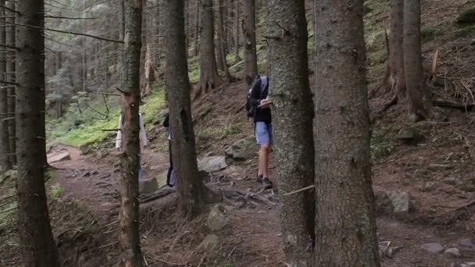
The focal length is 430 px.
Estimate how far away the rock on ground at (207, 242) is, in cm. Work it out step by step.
Endpoints: (215, 234), (203, 249)
True span ≈ 26.2 cm
Span in pixels = √((215 − 203)² + (249 − 234)²) = 19 px
Distance from the camera = focal length × true span ÷ span in pixels = 430 × 26.2 ÷ 19 = 592.9 cm
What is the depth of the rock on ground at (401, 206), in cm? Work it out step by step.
Endpoints: (399, 191), (399, 218)
True span ≈ 36.9 cm
Span in pixels = 218 − 191 = 27 px
Distance from the camera = focal length × true span ÷ span in pixels = 430 × 36.9 ÷ 27 = 587.7 cm
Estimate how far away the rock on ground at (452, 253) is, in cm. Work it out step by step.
Endpoints: (443, 252), (460, 252)
True span ≈ 17.6 cm
Span in pixels = 460 − 443 = 17 px
Distance from the camera = focal length × true span ÷ span in pixels = 430 × 17.6 ÷ 17 = 445.2 cm
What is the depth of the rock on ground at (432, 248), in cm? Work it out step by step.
Endpoints: (421, 247), (443, 247)
True span ≈ 24.5 cm
Span in pixels = 443 − 421 = 22 px
Distance from the camera = focal length × true span ÷ span in pixels = 430 × 24.5 ÷ 22 = 478.9 cm
